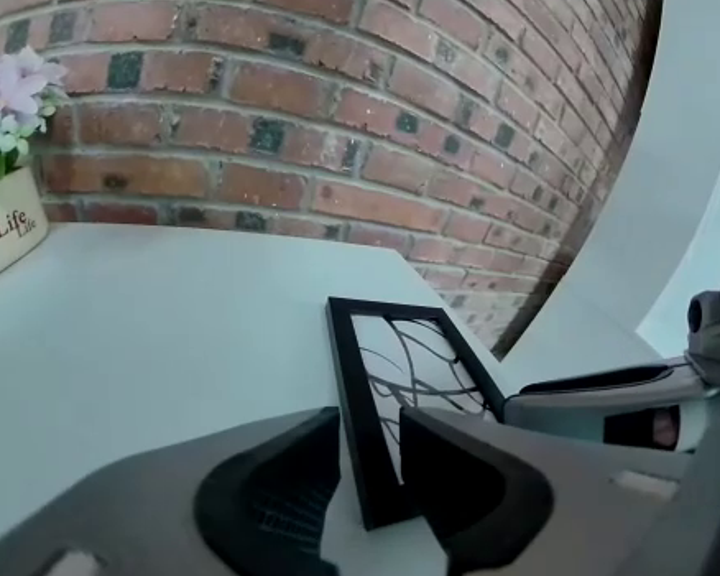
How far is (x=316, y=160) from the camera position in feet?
0.93

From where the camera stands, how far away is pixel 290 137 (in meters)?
0.26

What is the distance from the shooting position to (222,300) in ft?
0.57

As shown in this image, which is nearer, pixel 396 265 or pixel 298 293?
pixel 298 293

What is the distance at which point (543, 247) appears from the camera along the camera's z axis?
1.857 feet

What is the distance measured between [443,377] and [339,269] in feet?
0.51

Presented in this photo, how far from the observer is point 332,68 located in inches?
8.90

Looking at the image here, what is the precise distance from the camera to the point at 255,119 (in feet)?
0.77

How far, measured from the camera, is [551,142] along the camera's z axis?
37.7 centimetres

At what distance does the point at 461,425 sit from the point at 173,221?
350 millimetres

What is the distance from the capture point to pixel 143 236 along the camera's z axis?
209mm

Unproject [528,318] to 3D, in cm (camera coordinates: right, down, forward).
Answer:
(60.2, 10.8, 78.1)

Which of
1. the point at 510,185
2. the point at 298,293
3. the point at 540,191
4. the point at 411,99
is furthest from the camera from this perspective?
the point at 540,191

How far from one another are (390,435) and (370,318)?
9.2 centimetres

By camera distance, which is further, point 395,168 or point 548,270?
point 548,270

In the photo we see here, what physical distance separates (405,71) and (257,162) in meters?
0.21

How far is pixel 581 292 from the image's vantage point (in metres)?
0.52

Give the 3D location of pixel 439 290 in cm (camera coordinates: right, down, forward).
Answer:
(16.9, 0.5, 51.1)

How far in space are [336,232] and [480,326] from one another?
0.54m

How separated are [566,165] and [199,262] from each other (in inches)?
27.35

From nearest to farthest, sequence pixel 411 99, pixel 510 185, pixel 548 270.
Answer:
pixel 411 99
pixel 510 185
pixel 548 270

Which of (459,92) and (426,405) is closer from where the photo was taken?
(426,405)

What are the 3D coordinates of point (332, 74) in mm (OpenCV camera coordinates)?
(-32, -242, 230)
